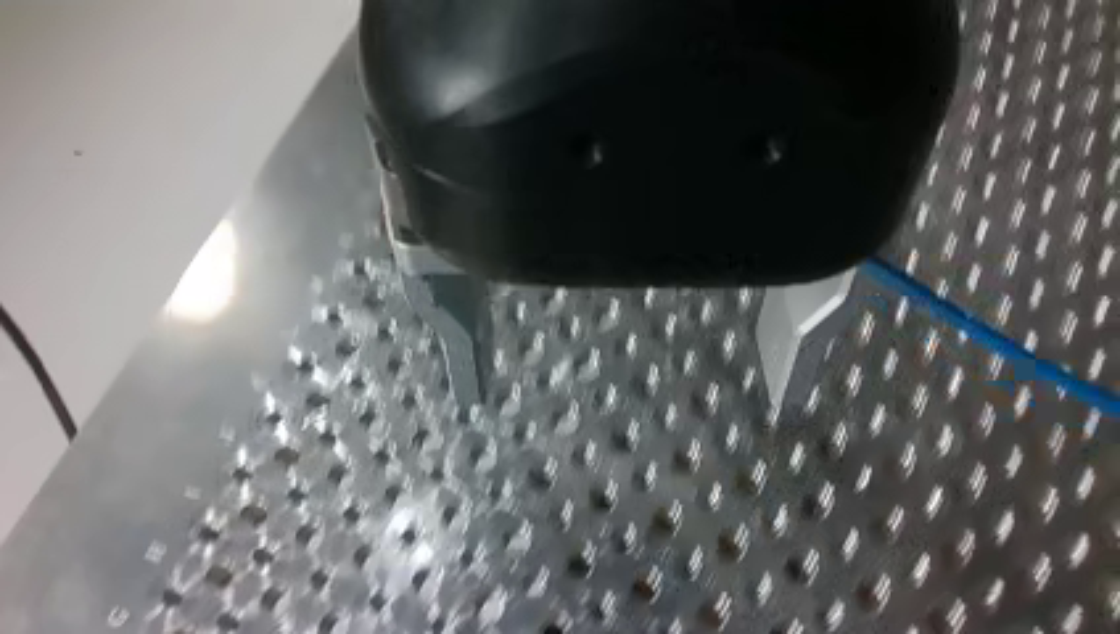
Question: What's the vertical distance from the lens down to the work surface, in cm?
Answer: 24.3 centimetres

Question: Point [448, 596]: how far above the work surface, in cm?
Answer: 0.0 centimetres

